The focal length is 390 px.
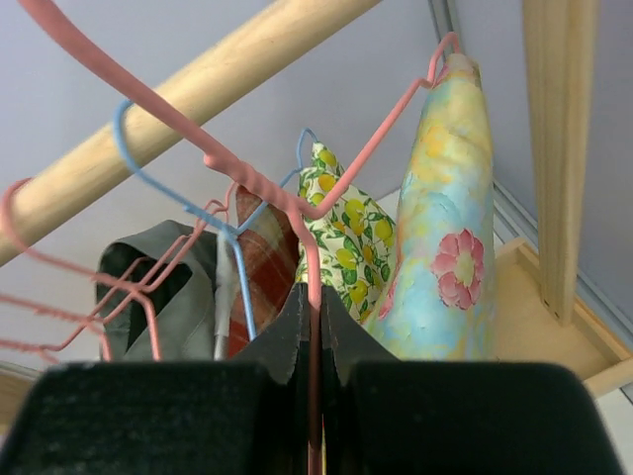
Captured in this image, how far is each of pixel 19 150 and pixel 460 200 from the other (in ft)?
2.163

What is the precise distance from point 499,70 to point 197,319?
534mm

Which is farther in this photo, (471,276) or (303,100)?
(303,100)

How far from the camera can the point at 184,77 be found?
19.1cm

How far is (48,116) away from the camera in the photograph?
55.9cm

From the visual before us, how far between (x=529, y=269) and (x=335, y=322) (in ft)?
1.995

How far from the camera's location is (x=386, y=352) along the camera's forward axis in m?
0.080

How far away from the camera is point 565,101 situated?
262 mm

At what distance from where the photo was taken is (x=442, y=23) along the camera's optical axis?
603 millimetres

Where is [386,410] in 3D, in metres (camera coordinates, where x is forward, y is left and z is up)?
(0.031, -0.005, -0.014)

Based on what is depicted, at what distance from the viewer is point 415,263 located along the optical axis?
0.210 m

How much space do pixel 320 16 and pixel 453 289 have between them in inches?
5.85

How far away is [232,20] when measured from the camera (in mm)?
535

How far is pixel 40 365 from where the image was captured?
966 millimetres

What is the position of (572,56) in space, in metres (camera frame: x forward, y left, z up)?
(0.236, -0.155, 0.114)

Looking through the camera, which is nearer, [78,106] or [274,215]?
[274,215]

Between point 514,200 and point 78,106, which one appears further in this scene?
point 514,200

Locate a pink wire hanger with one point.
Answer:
(312, 248)
